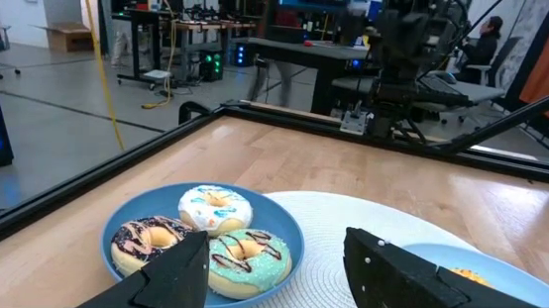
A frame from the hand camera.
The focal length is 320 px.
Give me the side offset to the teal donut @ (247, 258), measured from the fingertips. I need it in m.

0.008 m to the left

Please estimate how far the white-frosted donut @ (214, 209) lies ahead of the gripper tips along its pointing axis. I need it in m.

approx. 0.220 m

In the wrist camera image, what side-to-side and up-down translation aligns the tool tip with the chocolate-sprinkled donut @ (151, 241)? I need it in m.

0.099 m to the left; 0.101 m down

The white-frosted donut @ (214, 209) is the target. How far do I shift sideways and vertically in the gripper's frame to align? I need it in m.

0.043 m to the left; 0.092 m down

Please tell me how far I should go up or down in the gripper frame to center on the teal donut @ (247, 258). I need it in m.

0.110 m down

